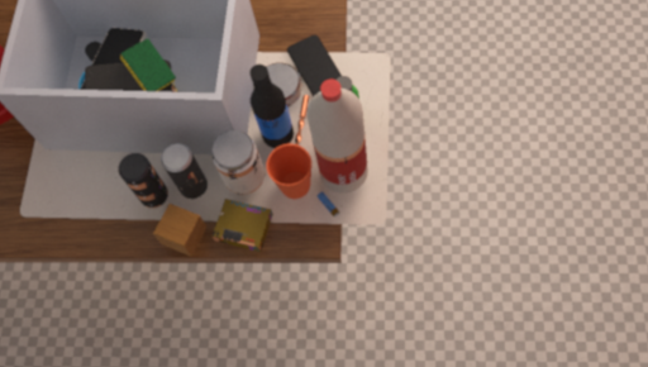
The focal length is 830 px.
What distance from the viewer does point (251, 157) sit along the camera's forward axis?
140.3cm

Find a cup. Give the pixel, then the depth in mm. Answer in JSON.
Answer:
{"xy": [290, 170], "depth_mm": 1502}

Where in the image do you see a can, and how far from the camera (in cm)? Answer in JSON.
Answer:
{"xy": [143, 180], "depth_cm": 139.8}

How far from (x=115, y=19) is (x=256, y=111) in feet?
1.278

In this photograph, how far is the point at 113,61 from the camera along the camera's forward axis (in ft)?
4.999

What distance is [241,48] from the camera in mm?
1463

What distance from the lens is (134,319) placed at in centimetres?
222.9

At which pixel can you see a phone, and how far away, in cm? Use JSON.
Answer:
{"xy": [313, 62], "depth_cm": 158.8}

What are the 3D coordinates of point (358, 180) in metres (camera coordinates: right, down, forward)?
(0.061, -0.006, 1.460)

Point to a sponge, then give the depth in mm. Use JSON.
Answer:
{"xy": [147, 66], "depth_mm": 1455}

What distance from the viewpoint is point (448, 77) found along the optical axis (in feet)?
7.953

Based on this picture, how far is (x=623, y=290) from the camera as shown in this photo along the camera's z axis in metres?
2.147

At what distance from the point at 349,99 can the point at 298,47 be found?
38.0 cm

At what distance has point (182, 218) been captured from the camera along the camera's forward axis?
1433 millimetres

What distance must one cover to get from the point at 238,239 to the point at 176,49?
42.8 cm

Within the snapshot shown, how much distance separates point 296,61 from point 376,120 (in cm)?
19.8

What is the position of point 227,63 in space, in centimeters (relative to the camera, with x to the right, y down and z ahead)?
(-15.9, -19.6, 136.0)

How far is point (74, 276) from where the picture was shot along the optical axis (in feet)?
7.511
